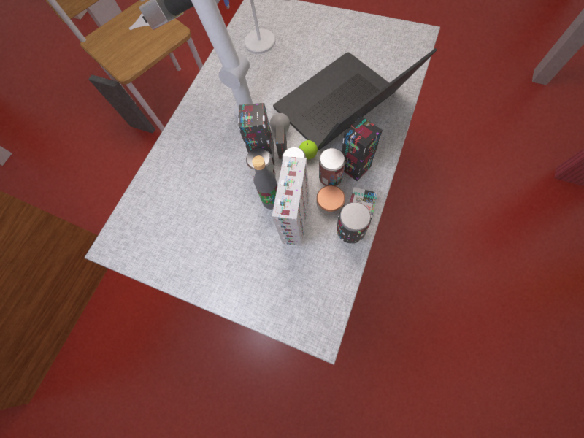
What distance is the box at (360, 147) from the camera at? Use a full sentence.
The camera sees the box at (360, 147) at a depth of 80.0 cm.
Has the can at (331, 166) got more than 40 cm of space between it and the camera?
Yep.
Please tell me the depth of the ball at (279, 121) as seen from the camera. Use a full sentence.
Along the camera's viewing axis, the ball at (279, 121) is 98.4 cm out.
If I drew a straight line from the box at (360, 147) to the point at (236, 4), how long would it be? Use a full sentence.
The real-world distance between the box at (360, 147) and the point at (236, 4) is approximately 210.1 cm.
